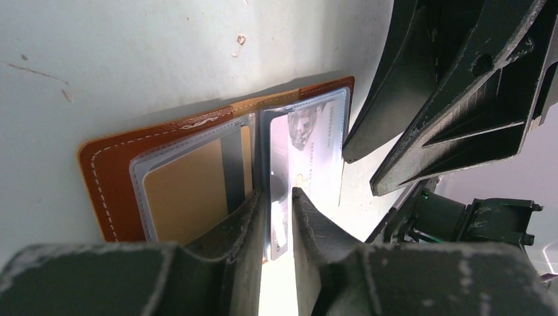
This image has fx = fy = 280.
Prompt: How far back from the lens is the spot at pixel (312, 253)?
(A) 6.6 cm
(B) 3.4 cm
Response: A

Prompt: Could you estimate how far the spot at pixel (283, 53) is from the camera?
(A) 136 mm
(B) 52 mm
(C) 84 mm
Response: A

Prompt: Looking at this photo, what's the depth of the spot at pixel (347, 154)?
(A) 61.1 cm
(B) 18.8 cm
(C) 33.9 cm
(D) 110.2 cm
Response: B

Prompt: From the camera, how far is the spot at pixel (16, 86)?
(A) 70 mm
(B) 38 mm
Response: A

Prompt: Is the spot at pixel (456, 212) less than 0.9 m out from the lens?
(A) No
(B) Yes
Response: B

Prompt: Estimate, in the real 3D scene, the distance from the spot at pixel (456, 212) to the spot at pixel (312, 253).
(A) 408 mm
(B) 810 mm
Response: A

